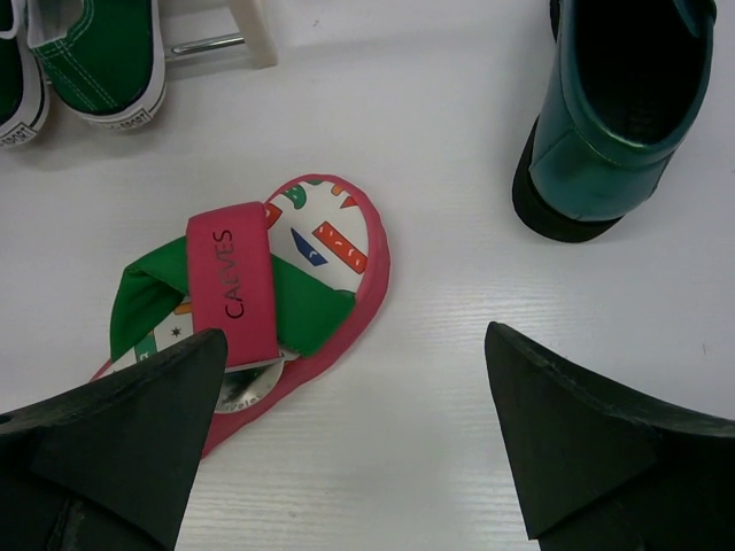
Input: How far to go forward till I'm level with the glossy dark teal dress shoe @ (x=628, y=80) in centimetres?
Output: 19.4
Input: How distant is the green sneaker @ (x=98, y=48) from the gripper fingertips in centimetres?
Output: 25.0
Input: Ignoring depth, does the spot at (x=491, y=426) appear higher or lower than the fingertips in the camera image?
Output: lower
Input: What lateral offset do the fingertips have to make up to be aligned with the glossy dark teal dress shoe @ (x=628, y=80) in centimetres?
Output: right 16.9
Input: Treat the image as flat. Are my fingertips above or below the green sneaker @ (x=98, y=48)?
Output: below
